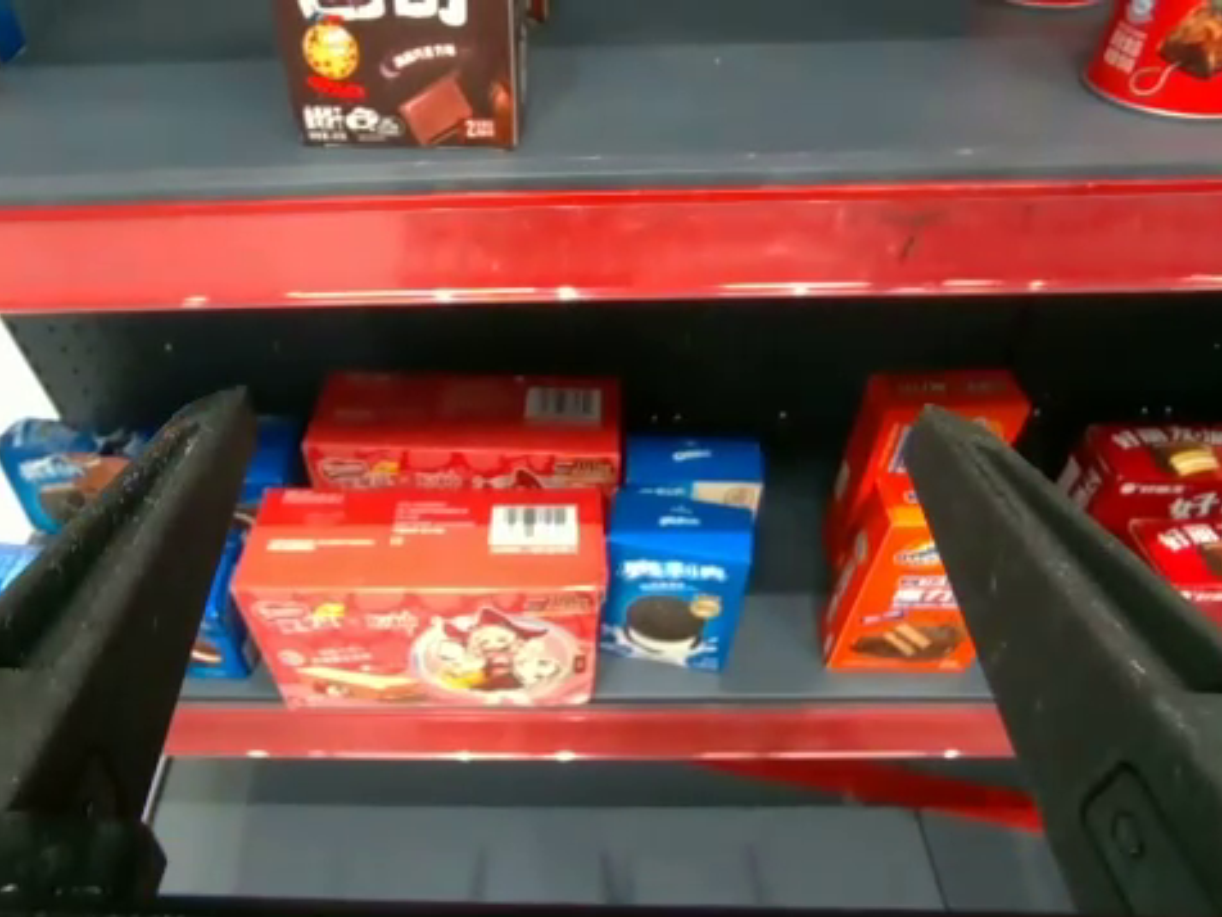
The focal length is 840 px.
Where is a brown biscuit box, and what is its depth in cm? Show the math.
Location: (401, 65)
Edges: (288, 73), (522, 73)
Span in pixels = 522 - 288 = 234 px
Actual span ≈ 9.3 cm
Depth = focal length · actual span / span in pixels = 840 · 9.3 / 234 = 33.4 cm
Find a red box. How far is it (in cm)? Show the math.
Location: (419, 594)
Edges: (237, 598), (602, 598)
Span in pixels = 602 - 237 = 365 px
Actual span ≈ 23.8 cm
Depth = focal length · actual span / span in pixels = 840 · 23.8 / 365 = 54.8 cm
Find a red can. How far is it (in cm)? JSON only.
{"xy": [1195, 55], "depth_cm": 32.5}
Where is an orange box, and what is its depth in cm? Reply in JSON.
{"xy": [892, 625], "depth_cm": 59.8}
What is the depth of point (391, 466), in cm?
62.6
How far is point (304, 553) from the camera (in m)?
0.557
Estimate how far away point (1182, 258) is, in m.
0.317
